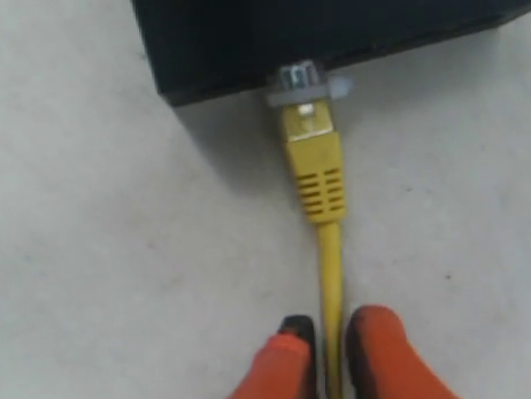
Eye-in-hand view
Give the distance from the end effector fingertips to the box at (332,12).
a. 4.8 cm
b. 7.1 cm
b.

